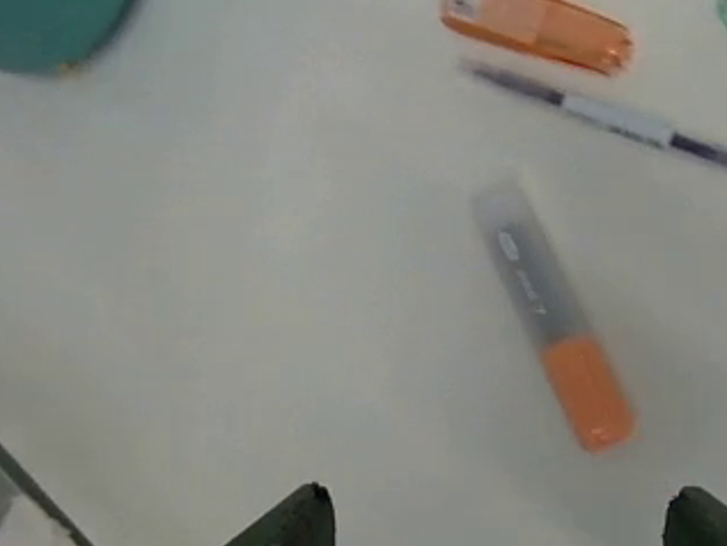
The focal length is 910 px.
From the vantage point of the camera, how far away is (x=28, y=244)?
538 mm

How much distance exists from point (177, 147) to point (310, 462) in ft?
0.568

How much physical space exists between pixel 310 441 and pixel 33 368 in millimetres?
188

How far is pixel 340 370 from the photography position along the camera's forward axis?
425mm

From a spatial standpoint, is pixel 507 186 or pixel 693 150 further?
pixel 507 186

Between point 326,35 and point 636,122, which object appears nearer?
point 636,122

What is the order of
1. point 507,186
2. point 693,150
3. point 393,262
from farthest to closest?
point 393,262 → point 507,186 → point 693,150

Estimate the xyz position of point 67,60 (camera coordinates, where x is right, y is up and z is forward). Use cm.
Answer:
(-14.7, 10.6, 50.3)

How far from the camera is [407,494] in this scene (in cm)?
40.3

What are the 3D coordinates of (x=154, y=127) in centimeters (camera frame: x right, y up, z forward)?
(-10.3, 7.2, 49.2)

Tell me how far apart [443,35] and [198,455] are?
23.7 cm

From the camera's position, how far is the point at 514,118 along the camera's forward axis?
38.6cm

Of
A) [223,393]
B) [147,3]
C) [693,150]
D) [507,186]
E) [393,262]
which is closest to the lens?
[693,150]

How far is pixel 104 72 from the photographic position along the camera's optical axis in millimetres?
512

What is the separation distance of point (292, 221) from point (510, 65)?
127 mm

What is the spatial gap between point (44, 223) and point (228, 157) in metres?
0.129

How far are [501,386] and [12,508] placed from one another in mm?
307

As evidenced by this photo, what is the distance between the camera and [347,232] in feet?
1.402

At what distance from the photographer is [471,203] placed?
394 millimetres

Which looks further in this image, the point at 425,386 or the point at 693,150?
the point at 425,386

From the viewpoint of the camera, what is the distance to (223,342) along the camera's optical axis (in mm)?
463

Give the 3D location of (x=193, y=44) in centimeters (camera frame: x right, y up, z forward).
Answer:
(-8.1, 11.2, 48.1)

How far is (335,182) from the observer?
43.2 cm
